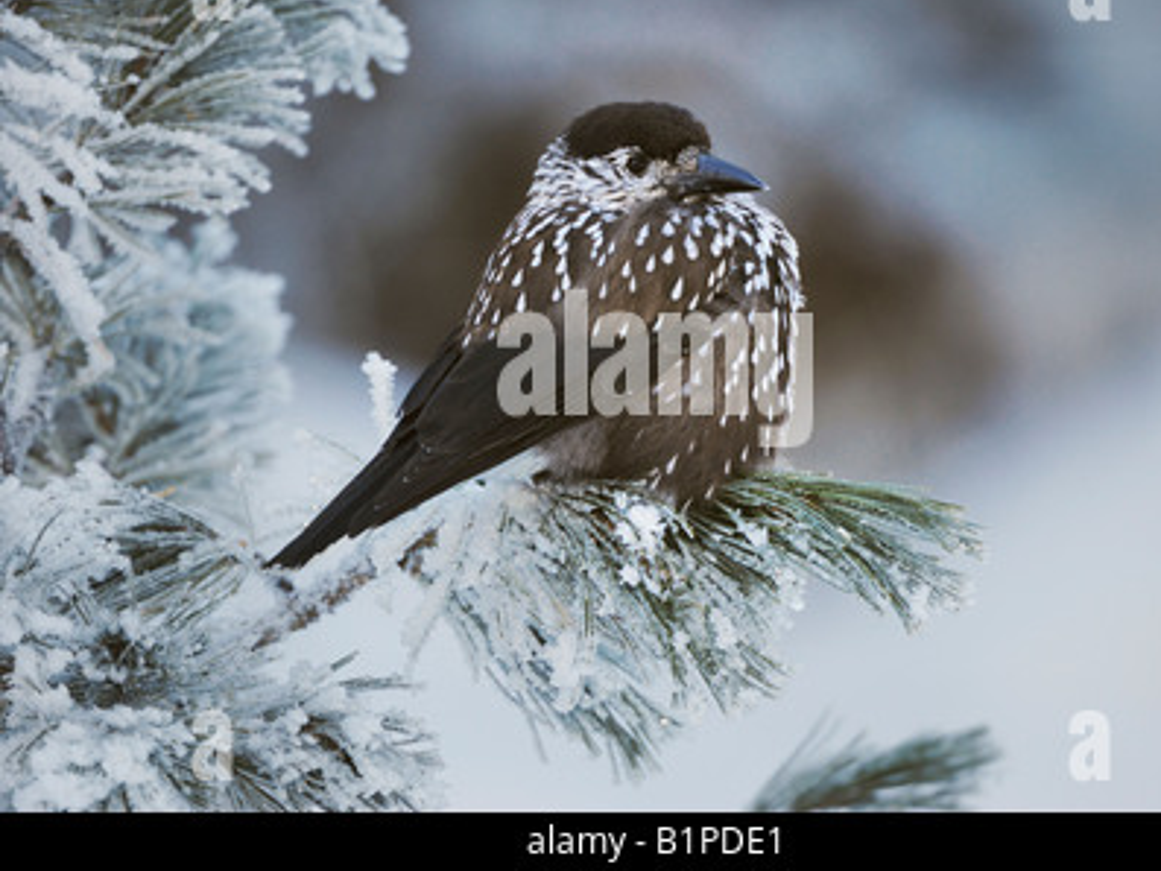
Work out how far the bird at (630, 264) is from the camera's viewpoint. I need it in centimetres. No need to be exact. Seen from the camera, the bird at (630, 264) lies at a depth of 106 centimetres.
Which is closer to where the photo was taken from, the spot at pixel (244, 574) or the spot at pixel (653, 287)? Comparing the spot at pixel (244, 574) and the spot at pixel (653, 287), the smaller distance from the camera belongs to the spot at pixel (244, 574).
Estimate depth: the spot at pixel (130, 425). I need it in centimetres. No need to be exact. The range from the camera to the spot at pixel (130, 425) is 112 centimetres.
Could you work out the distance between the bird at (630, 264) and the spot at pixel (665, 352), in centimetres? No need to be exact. As the crow flies, the bird at (630, 264) to the spot at pixel (665, 352) is 5 centimetres.
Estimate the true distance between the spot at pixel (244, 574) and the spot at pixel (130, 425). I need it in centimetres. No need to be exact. The spot at pixel (244, 574) and the spot at pixel (130, 425) sit about 25 centimetres from each other.
